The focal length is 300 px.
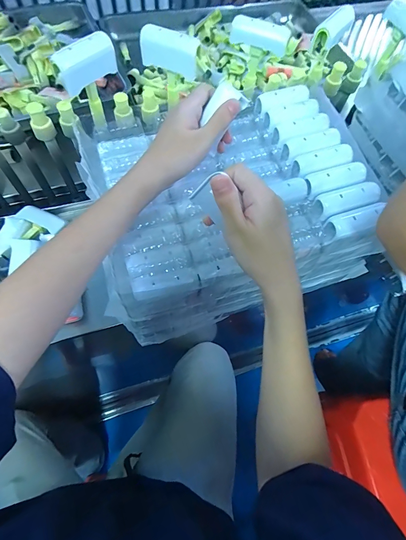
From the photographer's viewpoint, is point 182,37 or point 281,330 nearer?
point 281,330

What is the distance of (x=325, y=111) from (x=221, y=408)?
1.822 ft

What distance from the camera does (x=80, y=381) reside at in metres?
0.851

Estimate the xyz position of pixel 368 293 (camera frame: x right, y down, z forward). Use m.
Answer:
(0.660, 0.093, 1.214)

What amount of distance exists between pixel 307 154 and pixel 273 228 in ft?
0.561

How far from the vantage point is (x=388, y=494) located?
0.514 metres

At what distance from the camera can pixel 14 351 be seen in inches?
10.87

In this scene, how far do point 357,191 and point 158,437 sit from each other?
54.7 centimetres

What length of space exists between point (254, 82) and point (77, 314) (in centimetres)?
43.0

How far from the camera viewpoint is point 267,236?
0.277m

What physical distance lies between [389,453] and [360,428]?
2.29 inches

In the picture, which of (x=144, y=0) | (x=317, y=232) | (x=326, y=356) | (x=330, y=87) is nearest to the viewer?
(x=317, y=232)

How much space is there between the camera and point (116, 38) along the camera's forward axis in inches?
29.87

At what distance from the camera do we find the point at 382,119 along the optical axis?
1.449ft

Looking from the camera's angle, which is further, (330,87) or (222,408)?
(222,408)

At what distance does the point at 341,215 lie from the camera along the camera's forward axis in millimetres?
354

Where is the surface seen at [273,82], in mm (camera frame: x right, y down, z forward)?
(103, -274, 442)

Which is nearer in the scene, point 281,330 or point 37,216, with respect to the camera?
point 281,330

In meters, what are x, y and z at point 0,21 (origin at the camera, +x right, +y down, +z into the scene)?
(-0.380, -0.468, 0.570)

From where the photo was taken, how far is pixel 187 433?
0.590m

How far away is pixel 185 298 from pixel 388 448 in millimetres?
502

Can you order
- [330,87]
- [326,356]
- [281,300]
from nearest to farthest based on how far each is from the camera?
[281,300] → [330,87] → [326,356]

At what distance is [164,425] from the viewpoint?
60.2 centimetres
